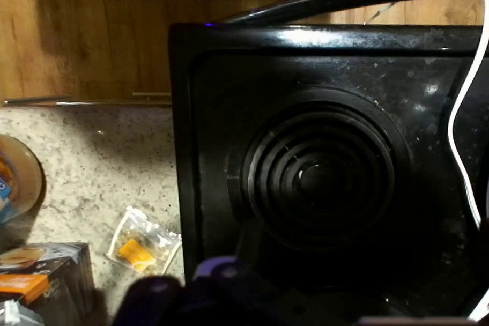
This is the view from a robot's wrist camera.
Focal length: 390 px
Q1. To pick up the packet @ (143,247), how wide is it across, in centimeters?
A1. 7.3

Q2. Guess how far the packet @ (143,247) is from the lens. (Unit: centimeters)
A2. 46.2

